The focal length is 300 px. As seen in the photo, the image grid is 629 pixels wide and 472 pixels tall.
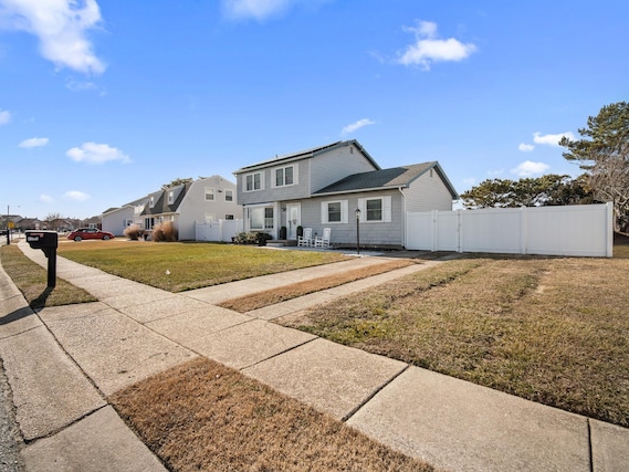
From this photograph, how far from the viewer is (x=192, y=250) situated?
1609 cm

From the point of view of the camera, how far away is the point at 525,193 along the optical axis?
25089mm

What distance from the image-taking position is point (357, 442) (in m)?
1.86

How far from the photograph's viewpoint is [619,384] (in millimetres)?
2467

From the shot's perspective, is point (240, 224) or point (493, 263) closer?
point (493, 263)

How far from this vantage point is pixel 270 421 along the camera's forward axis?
6.80ft

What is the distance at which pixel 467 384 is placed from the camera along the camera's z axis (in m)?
2.56

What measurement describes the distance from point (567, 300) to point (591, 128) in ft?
94.1

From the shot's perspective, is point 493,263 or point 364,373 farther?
point 493,263

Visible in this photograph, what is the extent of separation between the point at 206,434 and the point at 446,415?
1667 mm

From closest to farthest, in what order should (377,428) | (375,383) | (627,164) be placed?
(377,428) → (375,383) → (627,164)

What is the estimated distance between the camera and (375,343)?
3439 millimetres

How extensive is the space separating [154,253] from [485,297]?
47.0 ft

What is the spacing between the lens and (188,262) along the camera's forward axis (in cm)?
1076

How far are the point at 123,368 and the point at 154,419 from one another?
116 centimetres

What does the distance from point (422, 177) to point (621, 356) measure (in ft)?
45.6

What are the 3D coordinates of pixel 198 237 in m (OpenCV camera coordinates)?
(-10.92, 0.11, 28.13)

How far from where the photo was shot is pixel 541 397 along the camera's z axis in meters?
2.33

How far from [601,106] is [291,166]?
2546cm

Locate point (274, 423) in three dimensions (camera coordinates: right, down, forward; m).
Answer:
(-0.27, 1.29, 2.05)

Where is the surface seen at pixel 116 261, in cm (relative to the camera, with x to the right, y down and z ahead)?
(-760, 98, 1149)

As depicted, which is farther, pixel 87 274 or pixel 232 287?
pixel 87 274

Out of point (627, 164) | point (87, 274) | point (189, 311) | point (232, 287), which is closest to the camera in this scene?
point (189, 311)
